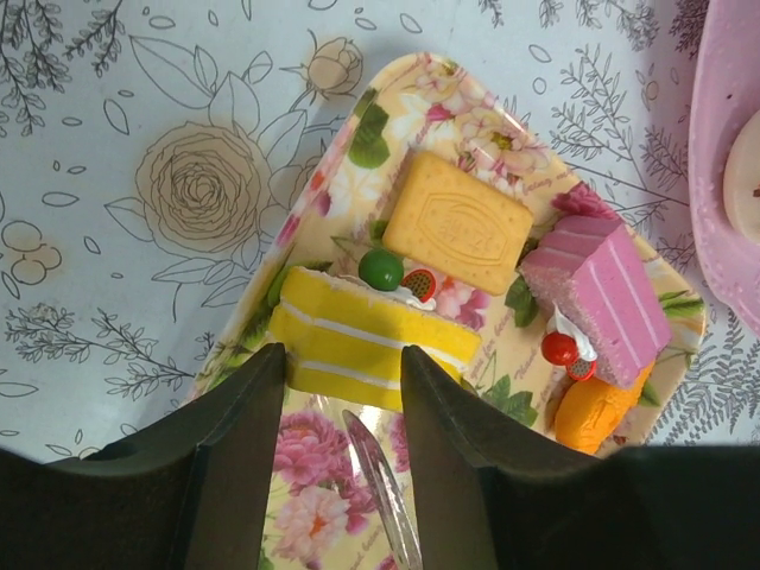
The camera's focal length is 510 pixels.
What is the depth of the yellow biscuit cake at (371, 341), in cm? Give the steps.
Real size ≈ 3.2 cm
Edges: (352, 400), (387, 296)
Size in the image = √((387 − 352)² + (400 − 296)²) = 110 px
Depth = focal length × real size / size in the image = 510 × 3.2 / 110 = 14.8 cm
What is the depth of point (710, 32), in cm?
19.4
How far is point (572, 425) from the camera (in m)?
0.222
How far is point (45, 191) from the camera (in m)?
0.138
